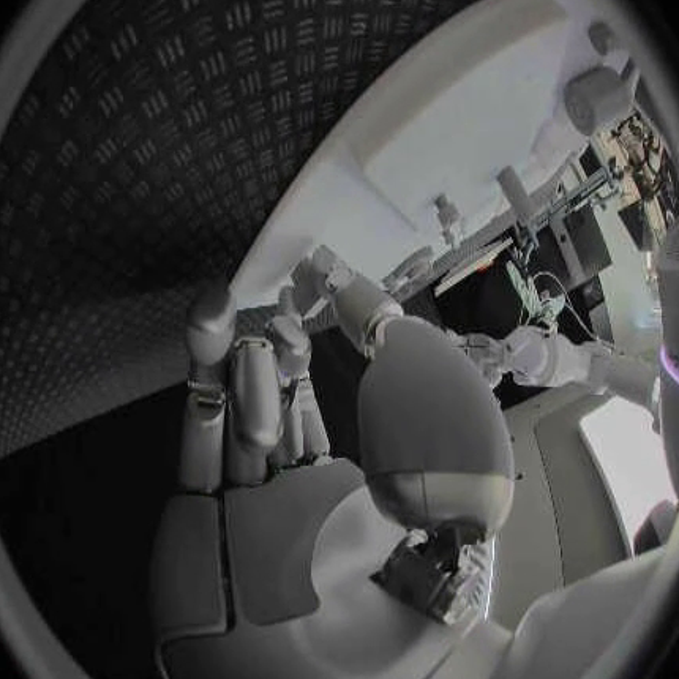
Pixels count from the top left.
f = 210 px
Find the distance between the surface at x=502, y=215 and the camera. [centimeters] 34.5 cm
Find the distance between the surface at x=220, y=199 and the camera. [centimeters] 6.8 cm
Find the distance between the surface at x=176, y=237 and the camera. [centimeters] 6.8 cm
